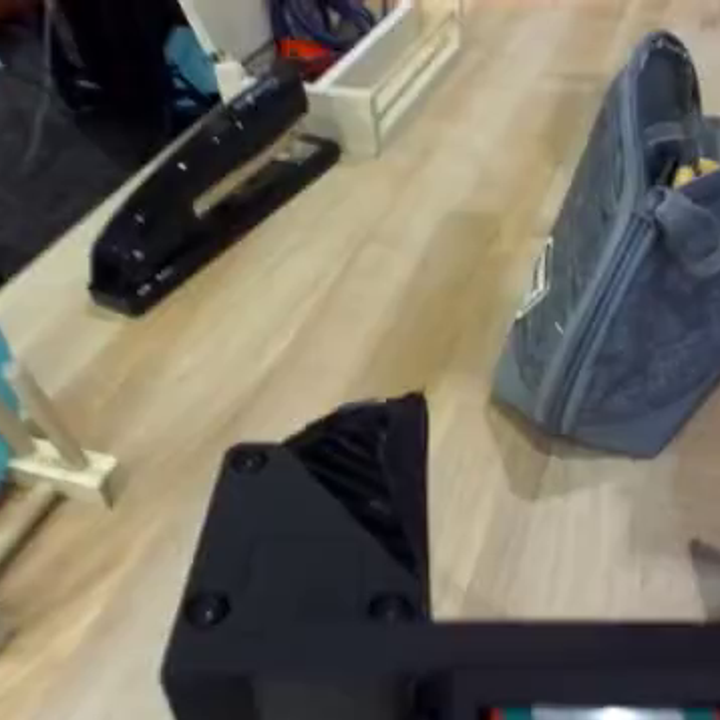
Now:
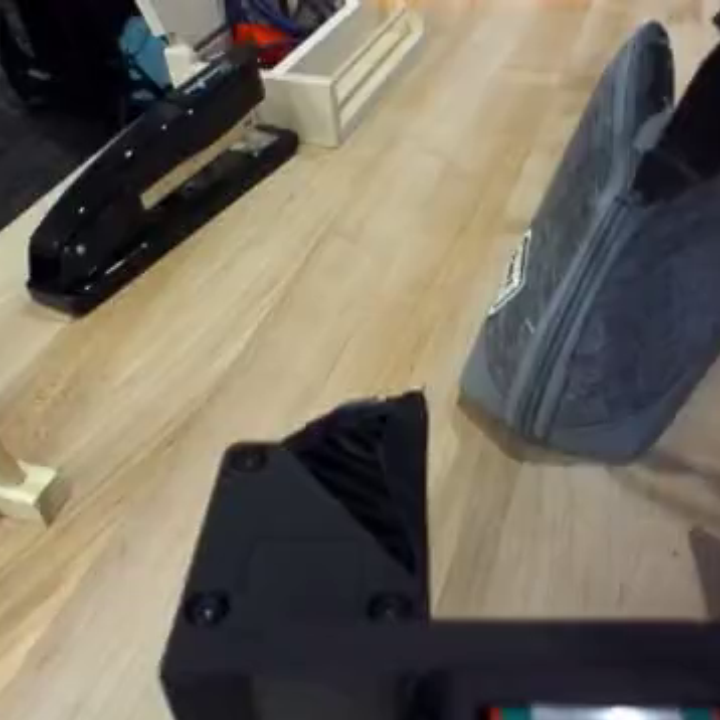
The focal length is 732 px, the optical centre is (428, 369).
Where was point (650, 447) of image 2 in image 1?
[670, 444]
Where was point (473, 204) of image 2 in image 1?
[506, 210]
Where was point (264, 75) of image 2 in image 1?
[308, 88]
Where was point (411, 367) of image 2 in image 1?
[445, 365]
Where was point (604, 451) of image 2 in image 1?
[627, 447]
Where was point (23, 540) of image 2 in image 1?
[87, 520]
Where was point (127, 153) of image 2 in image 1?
[180, 164]
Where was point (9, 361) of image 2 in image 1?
[71, 357]
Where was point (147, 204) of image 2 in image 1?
[199, 211]
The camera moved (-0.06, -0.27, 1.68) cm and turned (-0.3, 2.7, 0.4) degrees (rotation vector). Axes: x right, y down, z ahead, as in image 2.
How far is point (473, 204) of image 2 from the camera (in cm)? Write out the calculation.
Match in image 1: (506, 210)
Lens distortion: small
Without the rotation = (506, 210) rotated by (0.3, -2.7, -0.4) degrees = (470, 206)
Parallax in x = 470 - 473 = -3 px, too small to triangulate
Depth ~ 41.8 cm
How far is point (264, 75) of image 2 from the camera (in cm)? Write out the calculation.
Match in image 1: (308, 88)
Lens distortion: small
Without the rotation = (308, 88) rotated by (0.3, -2.7, -0.4) degrees = (270, 82)
Parallax in y = 82 - 75 = 7 px, too small to triangulate
Depth ~ 44.7 cm
